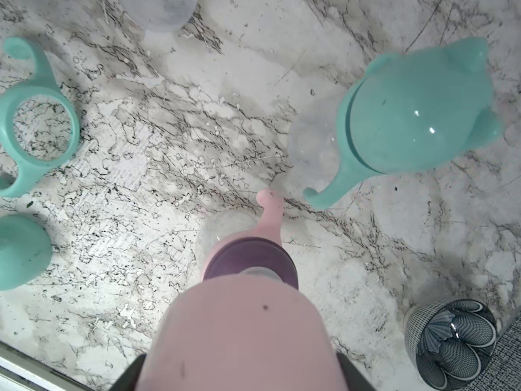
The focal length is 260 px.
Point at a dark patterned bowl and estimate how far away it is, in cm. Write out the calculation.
Position in the image: (449, 343)
Opposite edges: (407, 352), (498, 336)
Size in pixels = √((498 − 407)² + (352 − 336)²) = 92 px
True size ≈ 11.9 cm
Distance from the camera = focal length × true size ÷ size in pixels = 260 × 11.9 ÷ 92 = 33.6 cm
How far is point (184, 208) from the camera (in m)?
0.30
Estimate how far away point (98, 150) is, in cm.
27.4
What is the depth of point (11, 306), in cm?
28.0
